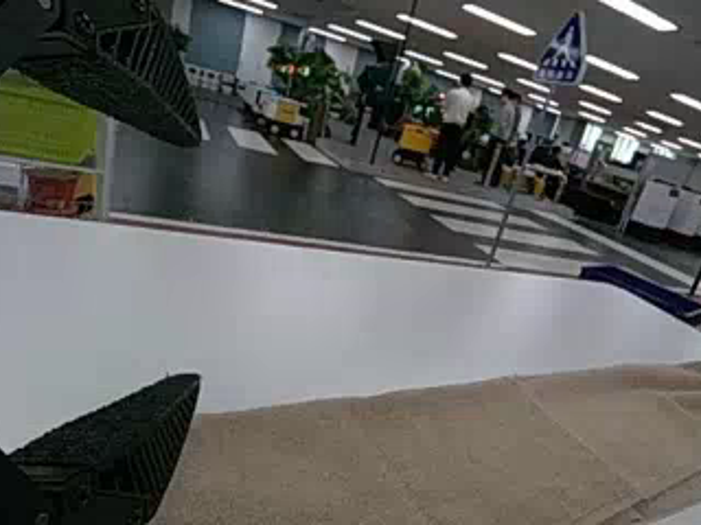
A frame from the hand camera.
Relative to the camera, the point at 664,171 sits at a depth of 21 ft.
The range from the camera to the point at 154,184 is 13 ft.
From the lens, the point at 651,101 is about 21 ft away.
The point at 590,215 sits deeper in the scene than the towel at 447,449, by 21 ft.
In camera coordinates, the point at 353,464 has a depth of 1 ft.
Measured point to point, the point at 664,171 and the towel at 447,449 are 25 ft apart.
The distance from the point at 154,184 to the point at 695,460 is 13 ft.
